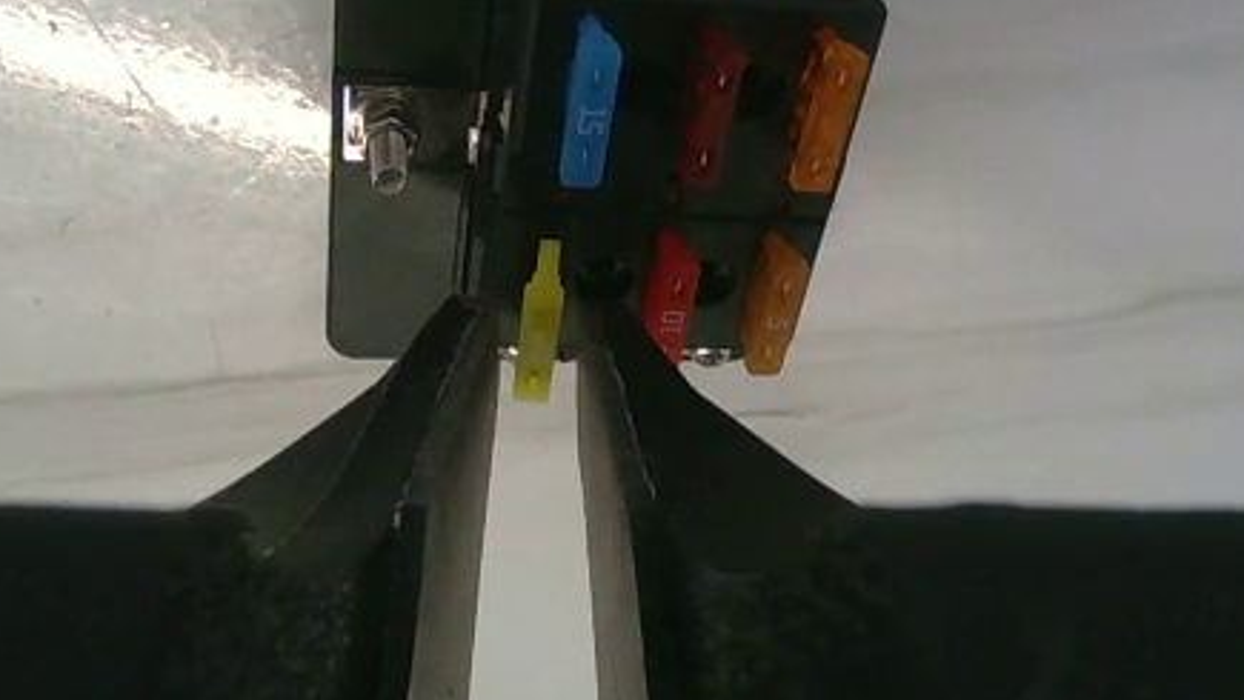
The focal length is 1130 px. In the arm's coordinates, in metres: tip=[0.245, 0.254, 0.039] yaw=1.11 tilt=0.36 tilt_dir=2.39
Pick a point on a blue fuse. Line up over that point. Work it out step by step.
Blue fuse: at (596, 64)
Where the gripper would land: (514, 323)
Offset right in the image: about 0.011 m
Offset up in the image: about 0.037 m
Image right, in the arm's axes = (cos(yaw), sin(yaw)) = (cos(1.11), sin(1.11)) = (0.445, 0.896)
Image up, in the arm's axes = (-sin(yaw), cos(yaw)) = (-0.896, 0.445)
Move = offset right * image right + offset up * image up = 0.011 * (0.445, 0.896) + 0.037 * (-0.896, 0.445) = (-0.028, 0.026) m
New position = tip + move = (0.245, 0.254) + (-0.028, 0.026) = (0.217, 0.280) m
Distance to move = sqrt((-0.028)^2 + 0.026^2) = 0.038 m
Lined up to begin with (within 0.02 m)? 0.038 >= 0.02, so no
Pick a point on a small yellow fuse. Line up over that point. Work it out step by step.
Small yellow fuse: at (539, 324)
Where the gripper would land: (514, 323)
Offset right in the image: about 0.003 m
Offset up in the image: about 0.000 m
Image right, in the arm's axes = (cos(yaw), sin(yaw)) = (cos(1.11), sin(1.11)) = (0.445, 0.896)
Image up, in the arm's axes = (-sin(yaw), cos(yaw)) = (-0.896, 0.445)
Move = offset right * image right + offset up * image up = 0.003 * (0.445, 0.896) + 0.000 * (-0.896, 0.445) = (0.001, 0.003) m
New position = tip + move = (0.245, 0.254) + (0.001, 0.003) = (0.246, 0.257) m
Distance to move = sqrt(0.001^2 + 0.003^2) = 0.003 m
Lined up to begin with (within 0.02 m)? 0.003 < 0.02, so yes
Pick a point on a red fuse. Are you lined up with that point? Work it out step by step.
Red fuse: at (716, 72)
Where the gripper would land: (514, 323)
Offset right in the image: about 0.026 m
Offset up in the image: about 0.033 m
Image right, in the arm's axes = (cos(yaw), sin(yaw)) = (cos(1.11), sin(1.11)) = (0.445, 0.896)
Image up, in the arm's axes = (-sin(yaw), cos(yaw)) = (-0.896, 0.445)
Move = offset right * image right + offset up * image up = 0.026 * (0.445, 0.896) + 0.033 * (-0.896, 0.445) = (-0.018, 0.038) m
New position = tip + move = (0.245, 0.254) + (-0.018, 0.038) = (0.227, 0.292) m
Distance to move = sqrt((-0.018)^2 + 0.038^2) = 0.042 m
Lined up (within 0.02 m)? 0.042 >= 0.02, so no
